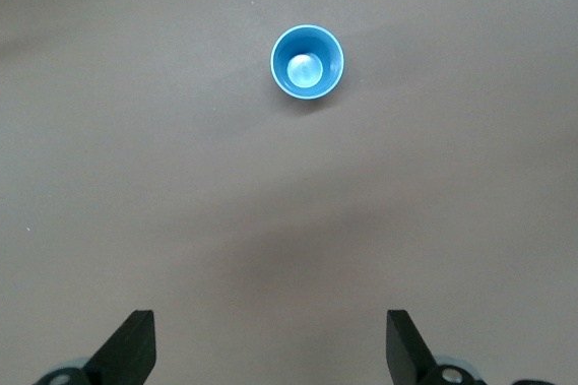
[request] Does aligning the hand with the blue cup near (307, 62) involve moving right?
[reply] yes
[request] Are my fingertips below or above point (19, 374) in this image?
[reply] In the image, the fingertips are above point (19, 374).
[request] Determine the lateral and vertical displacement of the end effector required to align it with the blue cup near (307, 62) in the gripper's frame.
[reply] Move 24 millimeters to the right and 172 millimeters up.
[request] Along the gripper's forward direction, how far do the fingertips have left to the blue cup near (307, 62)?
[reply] It's 372 millimeters.
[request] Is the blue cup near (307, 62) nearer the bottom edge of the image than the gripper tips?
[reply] No.
